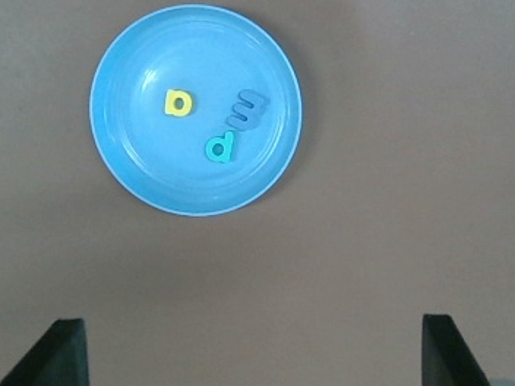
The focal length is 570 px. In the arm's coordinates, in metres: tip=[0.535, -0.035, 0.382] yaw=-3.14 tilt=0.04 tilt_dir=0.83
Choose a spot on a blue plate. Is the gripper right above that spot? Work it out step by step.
Blue plate: at (195, 95)
Going straight down, the gripper lands at: (293, 133)
Offset right in the picture ≈ -0.094 m
Offset up in the picture ≈ 0.035 m
Picture right, in the arm's axes = (cos(yaw), sin(yaw)) = (cos(-3.14), sin(-3.14)) = (-1.000, -0.002)
Picture up, in the arm's axes = (-sin(yaw), cos(yaw)) = (0.002, -1.000)
Move = offset right * picture right + offset up * picture up = -0.094 * (-1.000, -0.002) + 0.035 * (0.002, -1.000) = (0.094, -0.035) m
Goal = tip + move = (0.535, -0.035) + (0.094, -0.035) = (0.629, -0.070) m
Distance to move = sqrt(0.094^2 + (-0.035)^2) = 0.100 m
Lined up (within 0.02 m)? 0.100 >= 0.02, so no
